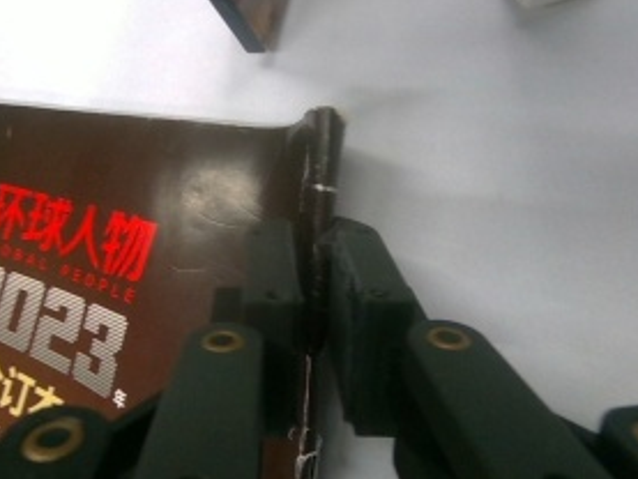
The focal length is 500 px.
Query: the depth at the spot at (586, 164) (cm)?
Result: 10.0 cm
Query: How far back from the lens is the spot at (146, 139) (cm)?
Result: 14.1 cm
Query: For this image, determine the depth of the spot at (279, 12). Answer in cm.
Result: 13.1 cm
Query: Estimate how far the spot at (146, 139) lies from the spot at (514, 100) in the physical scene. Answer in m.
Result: 0.097 m
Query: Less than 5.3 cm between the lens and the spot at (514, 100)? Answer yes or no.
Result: no
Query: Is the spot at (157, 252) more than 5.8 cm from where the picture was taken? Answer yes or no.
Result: yes
